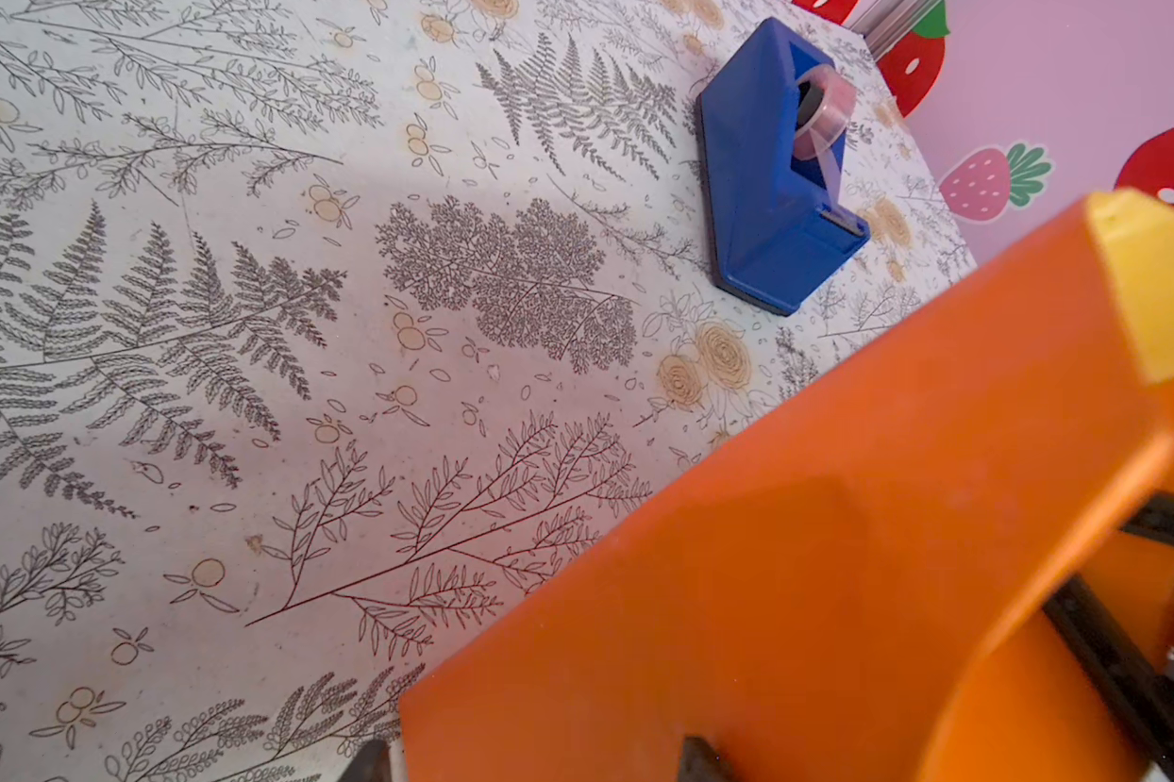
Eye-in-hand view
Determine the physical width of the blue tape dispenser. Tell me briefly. Maybe 7.7cm.
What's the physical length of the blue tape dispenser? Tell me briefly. I'd guess 16.5cm.
